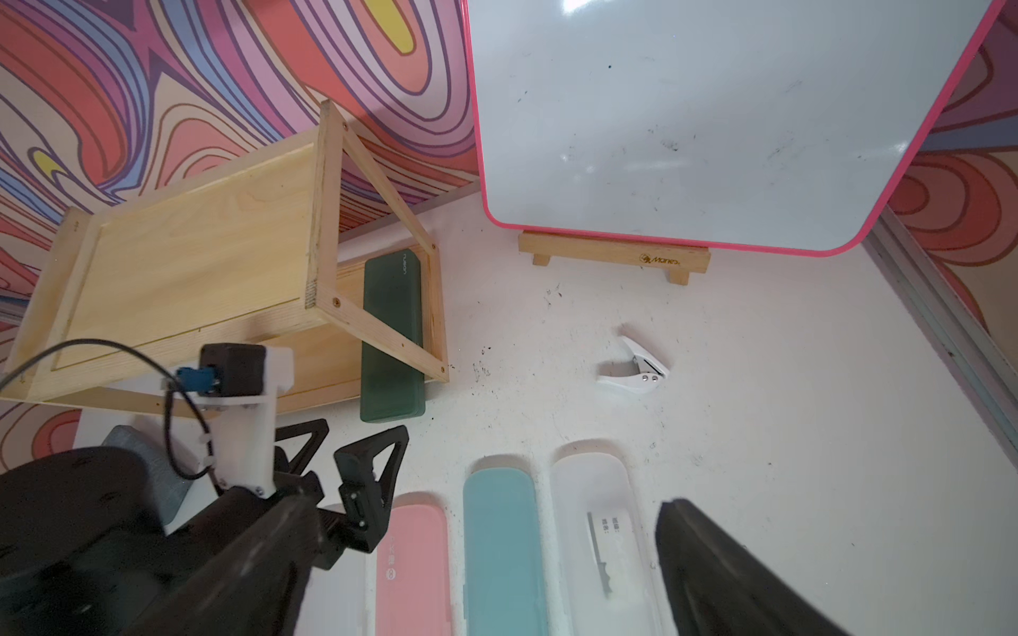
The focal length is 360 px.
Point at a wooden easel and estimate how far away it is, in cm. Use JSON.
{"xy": [680, 259], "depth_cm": 35.1}
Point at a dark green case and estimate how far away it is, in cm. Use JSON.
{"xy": [390, 380], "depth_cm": 40.2}
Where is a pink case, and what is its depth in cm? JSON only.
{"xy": [411, 588], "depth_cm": 35.8}
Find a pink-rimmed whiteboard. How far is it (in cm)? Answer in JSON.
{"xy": [719, 124], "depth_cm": 29.3}
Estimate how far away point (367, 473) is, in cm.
25.0
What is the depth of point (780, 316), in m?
0.361
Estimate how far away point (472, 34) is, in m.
0.319
